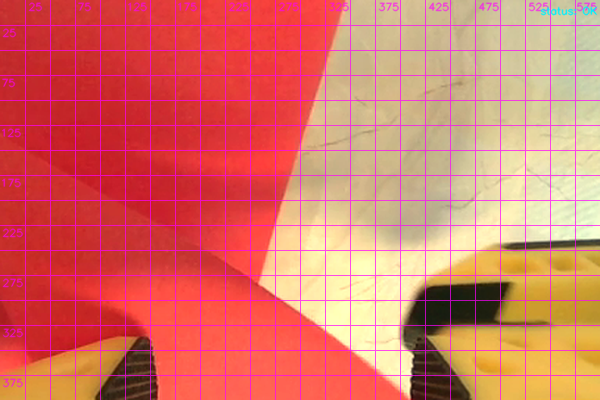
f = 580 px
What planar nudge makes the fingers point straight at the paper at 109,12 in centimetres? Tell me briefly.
Move the gripper 2.8 cm left and 5.1 cm up.

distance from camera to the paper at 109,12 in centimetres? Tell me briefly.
It's about 9.3 cm away.

